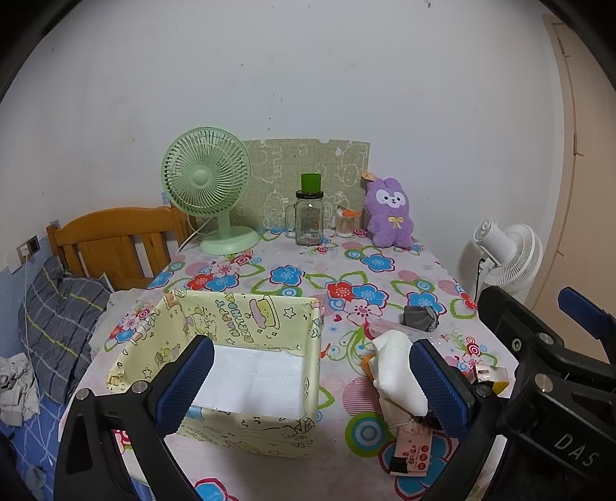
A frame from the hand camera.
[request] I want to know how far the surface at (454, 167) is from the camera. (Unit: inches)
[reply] That's 26.1 in.
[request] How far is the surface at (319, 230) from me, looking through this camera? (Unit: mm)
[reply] It's about 613 mm away.
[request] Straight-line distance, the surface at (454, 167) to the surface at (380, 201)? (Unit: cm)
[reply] Approximately 35.2 cm.
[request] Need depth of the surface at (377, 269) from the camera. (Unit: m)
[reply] It's roughly 0.525 m from the lens.
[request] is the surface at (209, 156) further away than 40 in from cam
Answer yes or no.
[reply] No
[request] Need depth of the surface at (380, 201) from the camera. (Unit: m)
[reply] Depth: 0.629 m.
